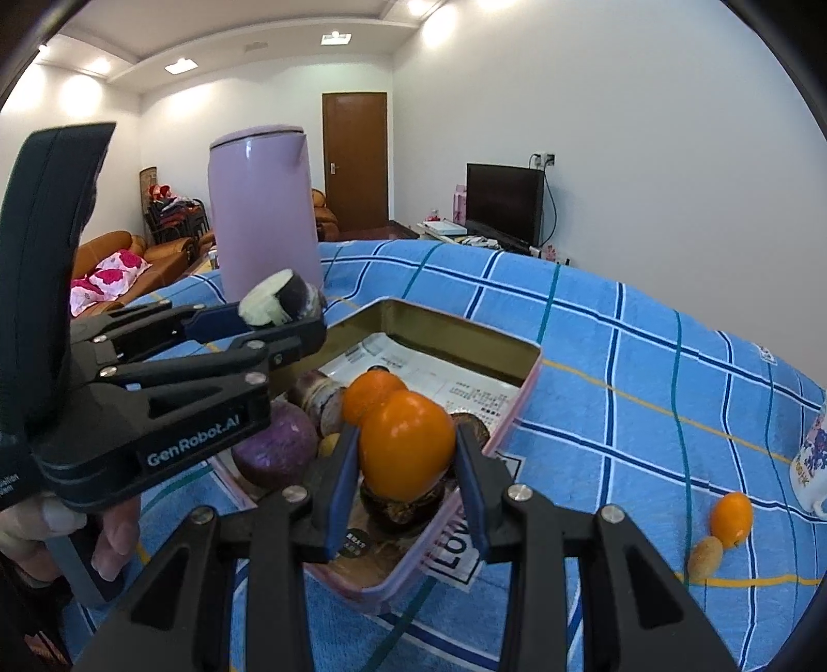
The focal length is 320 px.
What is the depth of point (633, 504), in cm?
14.6
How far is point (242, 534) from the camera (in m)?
0.06
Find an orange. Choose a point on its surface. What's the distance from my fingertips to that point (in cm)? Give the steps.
Where the fingertips would meet: pixel (407, 441), depth ≈ 12.9 cm
Orange: pixel (406, 439), depth ≈ 10.0 cm
Forward = object depth − fingertip depth = 10.0 − 12.9 = -2.9 cm
Right of the fingertips ≈ 0.0 cm
Down from the fingertips ≈ -0.9 cm
Straight-line distance = √(forward² + right² + down²) = √((-2.9)² + 0.0² + (-0.9)²) = 3.0 cm
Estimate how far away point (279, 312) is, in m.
0.14
